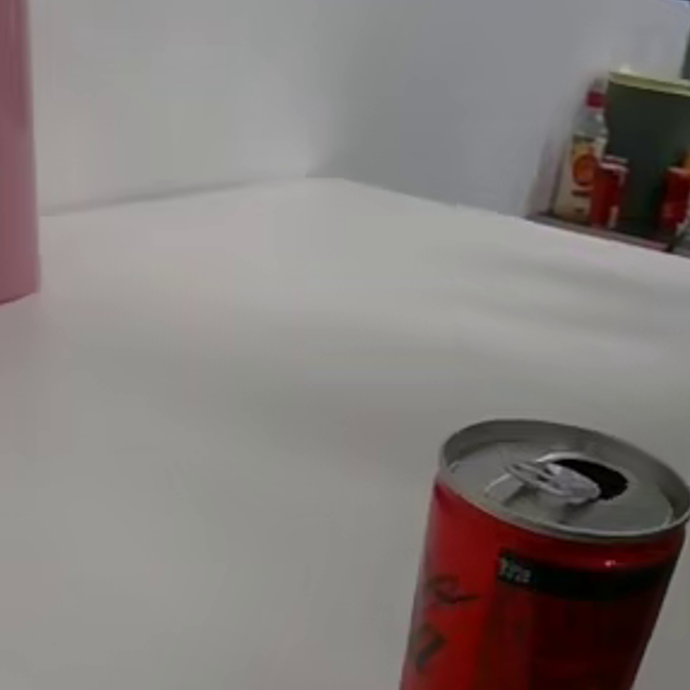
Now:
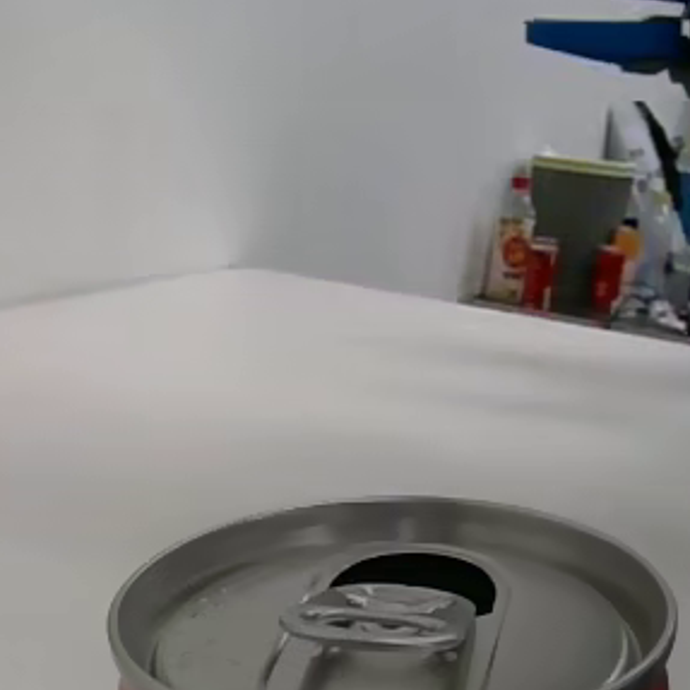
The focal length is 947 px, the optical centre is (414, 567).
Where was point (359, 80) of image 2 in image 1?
out of view
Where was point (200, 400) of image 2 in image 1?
[295, 298]
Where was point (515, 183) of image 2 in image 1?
[590, 100]
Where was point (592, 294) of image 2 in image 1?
[658, 215]
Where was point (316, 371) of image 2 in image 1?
[394, 278]
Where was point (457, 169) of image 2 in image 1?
[534, 84]
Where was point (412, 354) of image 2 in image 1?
[481, 267]
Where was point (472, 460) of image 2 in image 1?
[531, 363]
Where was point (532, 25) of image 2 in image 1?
out of view
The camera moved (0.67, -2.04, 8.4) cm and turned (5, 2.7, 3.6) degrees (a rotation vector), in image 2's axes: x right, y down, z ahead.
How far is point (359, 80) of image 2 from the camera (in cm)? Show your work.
In image 1: out of view, so can't triangulate
Depth by eye ≈ 112.3 cm
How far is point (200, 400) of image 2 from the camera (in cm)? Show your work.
In image 1: (295, 298)
Lens distortion: small
With the camera's turn undone = (295, 298) rotated by (-5, -2.7, -3.6) degrees = (238, 393)
Disparity in x = 238 - 200 = 38 px
Pixels from centre = 238 - 414 = -176 px
Depth = (focal length × move right - pixels from centre × move ahead) / disparity = (947 × 0.67 - (-176) × 8.4) / 38 = (634.49 - (-1478.4)) / 38 = 2112.89 / 38 = 55.6 cm
